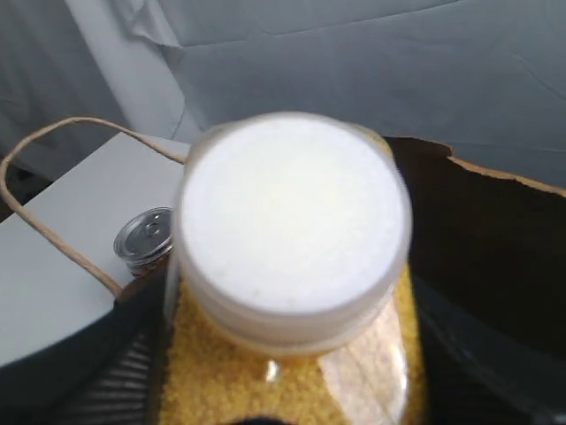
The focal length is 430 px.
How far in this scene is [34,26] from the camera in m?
1.012

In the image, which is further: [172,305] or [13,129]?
[13,129]

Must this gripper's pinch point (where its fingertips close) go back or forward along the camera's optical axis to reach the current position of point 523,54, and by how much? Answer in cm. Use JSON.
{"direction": "forward", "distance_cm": 45.2}

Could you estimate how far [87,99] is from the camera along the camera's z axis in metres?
1.095

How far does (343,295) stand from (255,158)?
0.030m

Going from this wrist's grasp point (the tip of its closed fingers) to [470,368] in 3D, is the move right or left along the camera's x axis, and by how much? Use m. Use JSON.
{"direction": "right", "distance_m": 0.028}

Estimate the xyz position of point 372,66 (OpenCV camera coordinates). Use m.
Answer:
(0.145, -0.203, 0.698)

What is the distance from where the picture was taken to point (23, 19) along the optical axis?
1.022m

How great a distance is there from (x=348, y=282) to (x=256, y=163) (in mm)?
27

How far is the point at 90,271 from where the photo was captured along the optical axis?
0.612 meters

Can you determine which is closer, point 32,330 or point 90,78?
point 32,330

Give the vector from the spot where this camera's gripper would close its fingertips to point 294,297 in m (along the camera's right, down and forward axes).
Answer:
(0.000, -0.017, -0.052)

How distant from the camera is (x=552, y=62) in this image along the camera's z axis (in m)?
0.557

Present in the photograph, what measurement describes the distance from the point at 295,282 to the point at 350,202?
0.018 meters

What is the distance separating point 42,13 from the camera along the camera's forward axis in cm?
94.8

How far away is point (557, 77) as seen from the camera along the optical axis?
563 mm

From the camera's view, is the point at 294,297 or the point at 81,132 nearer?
the point at 294,297

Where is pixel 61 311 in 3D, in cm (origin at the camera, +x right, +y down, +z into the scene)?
(-28.5, 15.1, 56.9)

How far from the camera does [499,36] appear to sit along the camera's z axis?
0.577 meters

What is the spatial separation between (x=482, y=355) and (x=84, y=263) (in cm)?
64.7

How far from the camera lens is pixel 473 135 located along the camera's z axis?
678mm

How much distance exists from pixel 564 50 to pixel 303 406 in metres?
0.618

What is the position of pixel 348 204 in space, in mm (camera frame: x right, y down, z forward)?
(12, 2, 77)

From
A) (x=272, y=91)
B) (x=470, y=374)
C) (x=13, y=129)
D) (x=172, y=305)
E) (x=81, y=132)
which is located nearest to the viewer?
(x=470, y=374)

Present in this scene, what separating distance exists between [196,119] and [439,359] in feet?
3.450

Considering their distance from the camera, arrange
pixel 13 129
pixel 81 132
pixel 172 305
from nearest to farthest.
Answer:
pixel 172 305 < pixel 81 132 < pixel 13 129

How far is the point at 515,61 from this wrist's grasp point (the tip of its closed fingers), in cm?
59.2
